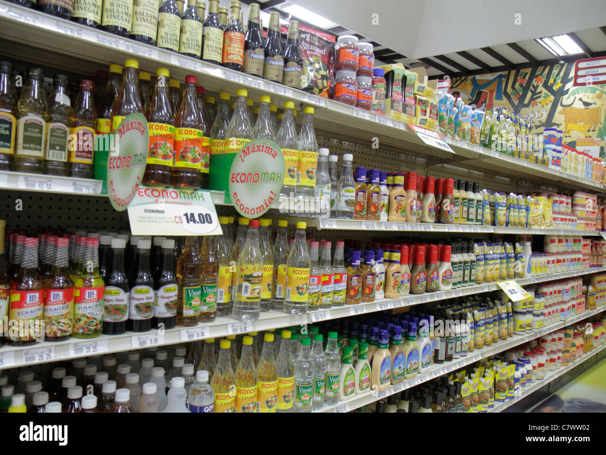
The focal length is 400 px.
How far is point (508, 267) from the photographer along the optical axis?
3319mm

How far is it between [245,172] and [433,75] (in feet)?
20.8

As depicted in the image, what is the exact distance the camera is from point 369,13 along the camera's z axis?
285 cm

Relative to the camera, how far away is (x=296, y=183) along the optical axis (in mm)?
1721

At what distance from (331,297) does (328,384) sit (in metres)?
0.41

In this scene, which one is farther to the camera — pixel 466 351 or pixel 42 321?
pixel 466 351

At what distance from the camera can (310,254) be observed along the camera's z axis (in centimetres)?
188

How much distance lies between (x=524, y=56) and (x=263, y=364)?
20.6 feet

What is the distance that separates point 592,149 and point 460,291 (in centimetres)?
434

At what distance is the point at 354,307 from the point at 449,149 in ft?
3.39

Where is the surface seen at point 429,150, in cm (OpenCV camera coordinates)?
(96, -58, 303)

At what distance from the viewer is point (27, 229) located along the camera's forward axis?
1.53m

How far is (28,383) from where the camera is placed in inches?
51.2

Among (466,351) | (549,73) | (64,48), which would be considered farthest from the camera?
(549,73)

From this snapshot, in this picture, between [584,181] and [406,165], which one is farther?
[584,181]

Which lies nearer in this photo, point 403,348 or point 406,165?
point 403,348

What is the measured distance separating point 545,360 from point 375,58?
4670mm

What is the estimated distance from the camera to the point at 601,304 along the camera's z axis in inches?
197

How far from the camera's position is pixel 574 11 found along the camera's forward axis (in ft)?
9.02

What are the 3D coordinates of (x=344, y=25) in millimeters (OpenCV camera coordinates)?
(289, -1393, 2761)

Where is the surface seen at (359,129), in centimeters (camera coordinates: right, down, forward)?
(34, -58, 238)

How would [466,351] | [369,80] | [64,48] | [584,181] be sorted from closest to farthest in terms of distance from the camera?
[64,48] → [369,80] → [466,351] → [584,181]

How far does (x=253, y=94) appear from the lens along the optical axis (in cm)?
174
